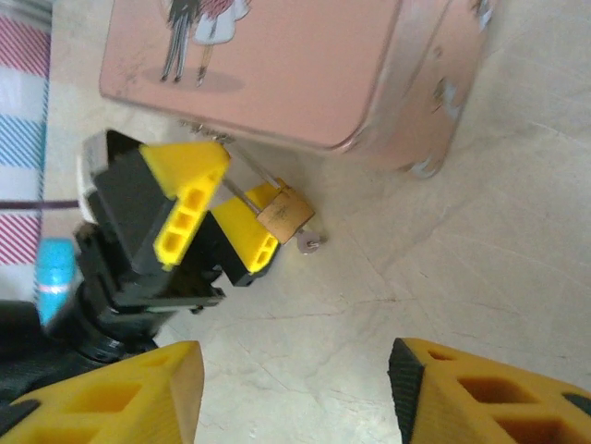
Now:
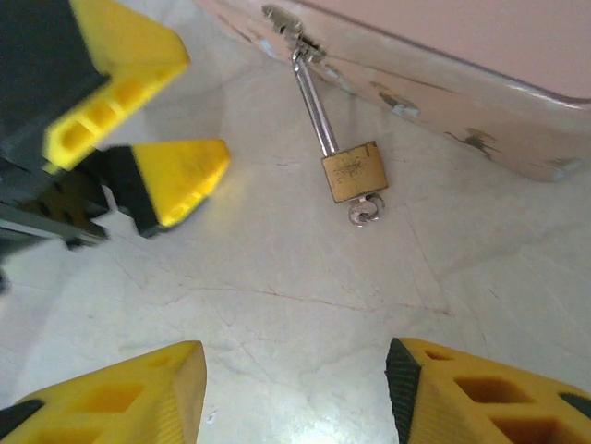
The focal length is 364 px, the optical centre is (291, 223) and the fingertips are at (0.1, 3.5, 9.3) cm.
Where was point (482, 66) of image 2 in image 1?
[283, 134]
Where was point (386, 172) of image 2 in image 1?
[311, 203]
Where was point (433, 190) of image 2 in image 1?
[360, 202]
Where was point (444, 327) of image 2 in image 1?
[395, 313]
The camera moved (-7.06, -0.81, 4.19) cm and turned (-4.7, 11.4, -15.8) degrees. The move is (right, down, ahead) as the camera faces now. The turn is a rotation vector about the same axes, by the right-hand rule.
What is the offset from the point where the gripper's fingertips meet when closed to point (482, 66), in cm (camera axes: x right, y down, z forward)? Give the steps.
Same point in image 1: (283, 134)
Lens distortion: small
Without the rotation = (283, 134) rotated by (4.7, -11.4, 15.8) degrees = (239, 91)
Shift in x = 239 - 482 = -243 px
Pixels from centre = 239 - 291 = -52 px
Depth = (focal length · move right - pixels from centre · move ahead) / shift = (364 · (-7.06) - (-52) · 4.19) / (-243) = (-2569.84 - (-217.88)) / (-243) = -2351.96 / (-243) = 9.7 cm
Right of the camera = (x - centre x) · depth / focal length = (482 - 291) · 9.7 / 364 = 5.1 cm
Down from the camera = (y - centre y) · depth / focal length = (66 - 223) · 9.7 / 364 = -4.2 cm
Offset = (right, down, depth) - fingertips = (5.1, -4.2, 9.7) - (0.1, 3.5, 9.3) = (5.0, -7.7, 0.4) cm
Would closing now pinch that exact spot? no
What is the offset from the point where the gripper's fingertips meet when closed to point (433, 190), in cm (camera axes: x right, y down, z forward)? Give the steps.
Same point in image 1: (360, 202)
Lens distortion: small
Without the rotation = (360, 202) rotated by (4.7, -11.4, 15.8) degrees = (295, 182)
Shift in x = 295 - 433 = -138 px
Pixels from centre = 295 - 291 = 4 px
Depth = (focal length · move right - pixels from centre · move ahead) / shift = (364 · (-7.06) - 4 · 4.19) / (-138) = (-2569.84 - 16.76) / (-138) = -2586.6 / (-138) = 18.7 cm
Right of the camera = (x - centre x) · depth / focal length = (433 - 291) · 18.7 / 364 = 7.3 cm
Down from the camera = (y - centre y) · depth / focal length = (190 - 223) · 18.7 / 364 = -1.7 cm
Offset = (right, down, depth) - fingertips = (7.3, -1.7, 18.7) - (0.1, 3.5, 9.3) = (7.2, -5.2, 9.4) cm
Would closing now pinch that exact spot? no
